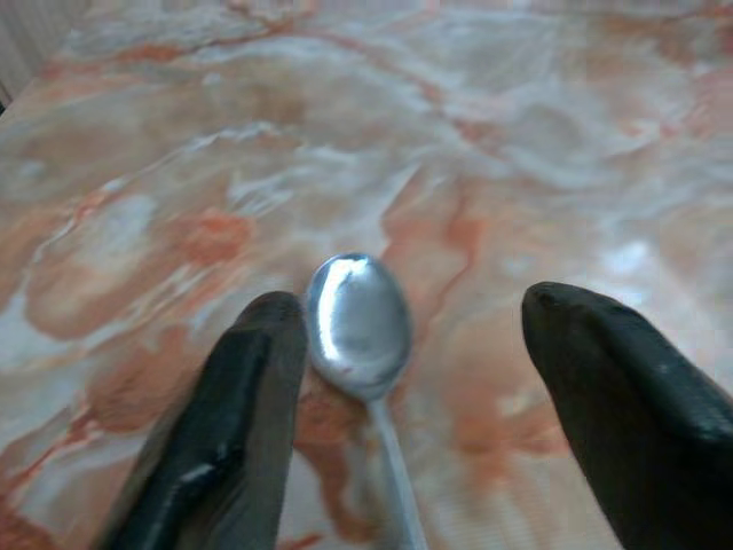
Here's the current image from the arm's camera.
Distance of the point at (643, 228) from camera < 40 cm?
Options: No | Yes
Yes
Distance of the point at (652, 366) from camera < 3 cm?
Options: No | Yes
No
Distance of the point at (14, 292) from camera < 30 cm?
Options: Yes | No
Yes
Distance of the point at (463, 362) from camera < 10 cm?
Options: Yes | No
No
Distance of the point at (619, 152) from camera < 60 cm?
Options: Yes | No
Yes
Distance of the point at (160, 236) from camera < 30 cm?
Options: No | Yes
Yes
